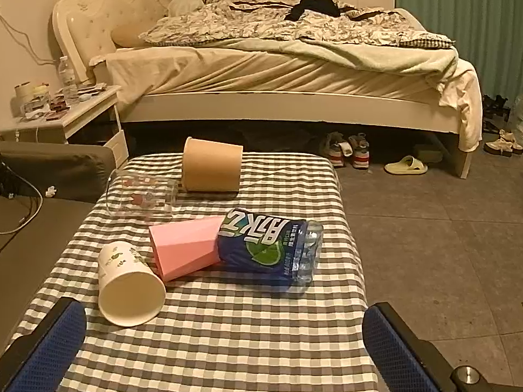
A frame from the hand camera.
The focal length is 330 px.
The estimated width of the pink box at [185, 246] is 7.1 centimeters.
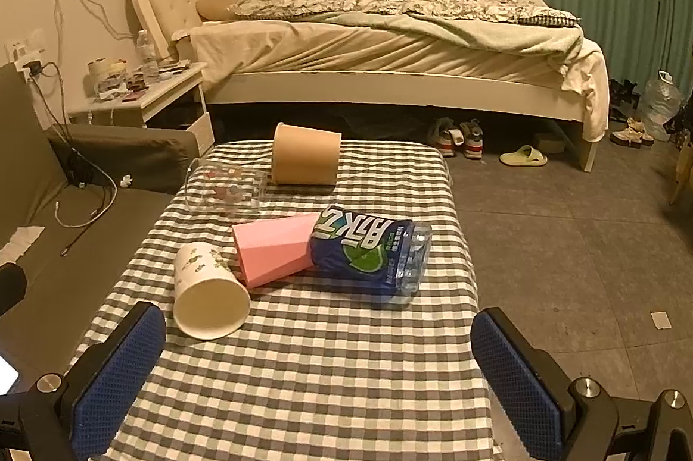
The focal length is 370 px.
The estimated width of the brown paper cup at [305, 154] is 8.7 centimeters.
